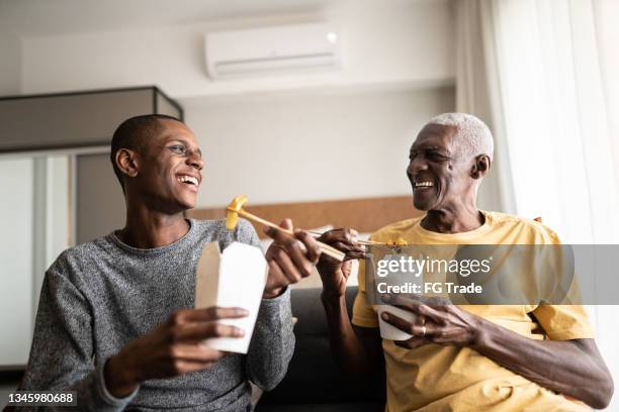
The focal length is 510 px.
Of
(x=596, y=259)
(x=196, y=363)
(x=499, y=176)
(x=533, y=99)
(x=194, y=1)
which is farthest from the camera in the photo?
(x=194, y=1)

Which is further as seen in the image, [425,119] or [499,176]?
[425,119]

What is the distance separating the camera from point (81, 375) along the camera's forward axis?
3.63 ft

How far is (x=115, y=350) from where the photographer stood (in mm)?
1205

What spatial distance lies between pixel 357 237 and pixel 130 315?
57 cm

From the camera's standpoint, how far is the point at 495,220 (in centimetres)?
142

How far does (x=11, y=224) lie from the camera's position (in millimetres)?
3895

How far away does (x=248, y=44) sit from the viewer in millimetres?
3957

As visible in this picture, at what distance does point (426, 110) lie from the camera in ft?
13.6

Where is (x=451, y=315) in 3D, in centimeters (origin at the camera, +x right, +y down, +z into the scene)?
(31, 24, 113)

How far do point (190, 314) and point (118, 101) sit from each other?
3.39 meters

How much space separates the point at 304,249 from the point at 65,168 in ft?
11.5

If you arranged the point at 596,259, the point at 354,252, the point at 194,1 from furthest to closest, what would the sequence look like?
the point at 194,1 → the point at 596,259 → the point at 354,252

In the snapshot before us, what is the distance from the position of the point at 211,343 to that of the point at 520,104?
2.42 meters

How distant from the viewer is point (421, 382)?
1206mm

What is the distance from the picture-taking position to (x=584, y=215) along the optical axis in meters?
2.02

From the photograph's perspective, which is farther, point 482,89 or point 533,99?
point 482,89

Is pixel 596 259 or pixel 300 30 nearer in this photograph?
pixel 596 259

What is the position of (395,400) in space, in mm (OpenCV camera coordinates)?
(216, 485, 1278)

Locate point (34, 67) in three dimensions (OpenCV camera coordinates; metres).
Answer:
(-2.30, -1.17, 4.30)

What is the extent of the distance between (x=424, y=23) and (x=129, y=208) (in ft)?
10.8

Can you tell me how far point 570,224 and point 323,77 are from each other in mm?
2410

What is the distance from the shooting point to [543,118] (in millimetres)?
2459
